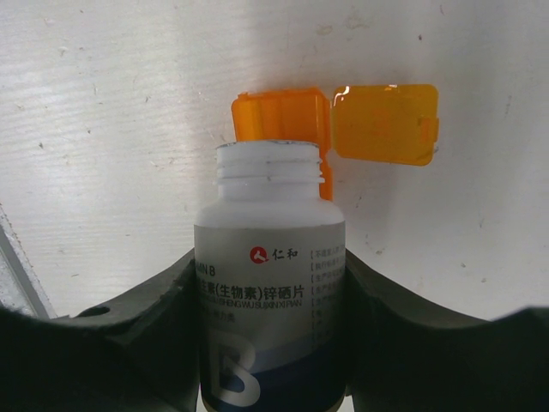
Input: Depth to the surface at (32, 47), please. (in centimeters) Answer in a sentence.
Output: From the lens, the surface at (32, 47) is about 15.2 centimeters away.
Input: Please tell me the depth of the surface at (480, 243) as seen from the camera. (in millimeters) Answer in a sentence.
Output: The estimated depth of the surface at (480, 243) from the camera is 177 millimeters.
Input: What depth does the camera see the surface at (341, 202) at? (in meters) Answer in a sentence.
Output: In camera coordinates, the surface at (341, 202) has a depth of 0.174 meters.
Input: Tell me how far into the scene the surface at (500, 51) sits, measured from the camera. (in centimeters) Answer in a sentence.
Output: The surface at (500, 51) lies at roughly 13.8 centimeters from the camera.
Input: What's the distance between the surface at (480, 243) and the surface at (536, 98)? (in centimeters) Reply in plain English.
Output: Straight-line distance, the surface at (480, 243) to the surface at (536, 98): 7.5 centimeters.
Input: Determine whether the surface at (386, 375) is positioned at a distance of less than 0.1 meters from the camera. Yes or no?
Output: yes
